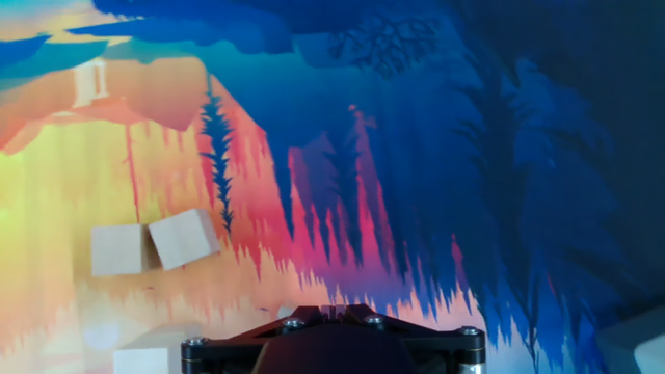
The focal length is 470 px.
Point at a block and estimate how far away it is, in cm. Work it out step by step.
Location: (183, 234)
Edge pixels: (176, 215), (193, 260)
Span in the image = √((193 - 176)² + (260 - 215)²) = 48 px
Physical span ≈ 3.0 cm
Depth = focal length · physical span / span in the image = 470 · 3.0 / 48 = 29.4 cm
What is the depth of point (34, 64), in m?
0.325
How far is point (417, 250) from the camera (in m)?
0.323
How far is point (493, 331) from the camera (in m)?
0.319
